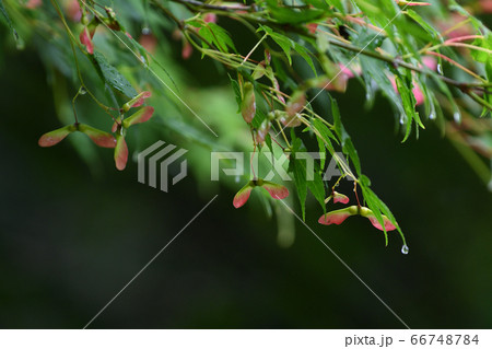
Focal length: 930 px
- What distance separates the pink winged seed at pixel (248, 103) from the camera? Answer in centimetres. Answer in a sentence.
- The depth of the pink winged seed at pixel (248, 103) is 39.1 centimetres.
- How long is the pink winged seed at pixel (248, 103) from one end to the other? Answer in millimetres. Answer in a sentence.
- The longest side of the pink winged seed at pixel (248, 103) is approximately 17 millimetres.
